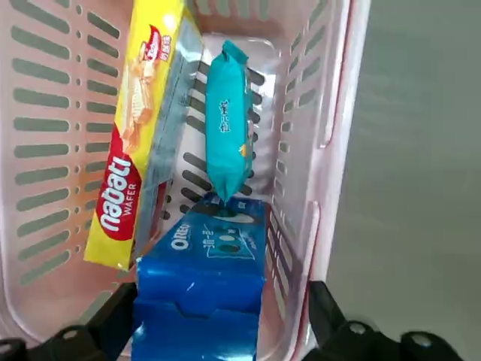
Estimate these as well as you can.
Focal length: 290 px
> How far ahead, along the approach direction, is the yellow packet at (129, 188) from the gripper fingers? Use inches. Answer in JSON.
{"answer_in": 2.2}
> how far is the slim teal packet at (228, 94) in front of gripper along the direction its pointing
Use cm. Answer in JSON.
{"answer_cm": 9.6}
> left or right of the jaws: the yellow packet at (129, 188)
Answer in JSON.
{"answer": "left"}
